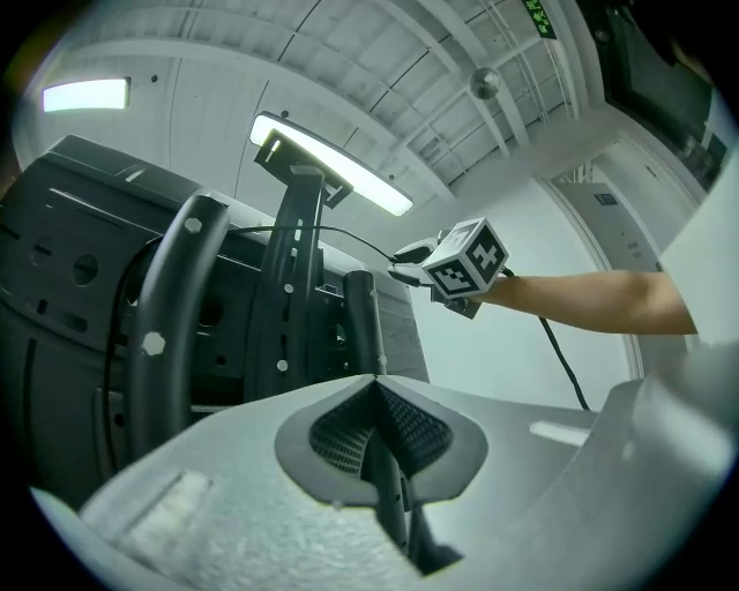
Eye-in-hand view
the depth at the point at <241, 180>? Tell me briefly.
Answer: Around 1.17 m.
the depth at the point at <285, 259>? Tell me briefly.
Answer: Around 0.21 m.
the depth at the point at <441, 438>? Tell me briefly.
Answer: Around 0.06 m.
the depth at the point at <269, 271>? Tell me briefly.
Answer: Around 0.19 m.
